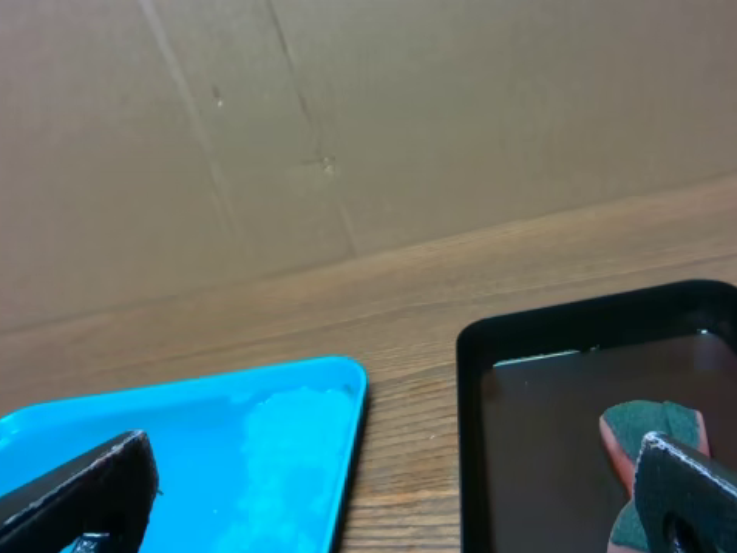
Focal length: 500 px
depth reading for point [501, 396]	13.7 inches
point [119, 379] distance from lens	22.1 inches
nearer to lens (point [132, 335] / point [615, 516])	Point [615, 516]
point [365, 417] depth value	15.0 inches
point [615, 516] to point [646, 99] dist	17.8 inches
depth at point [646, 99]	20.6 inches
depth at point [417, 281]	21.4 inches
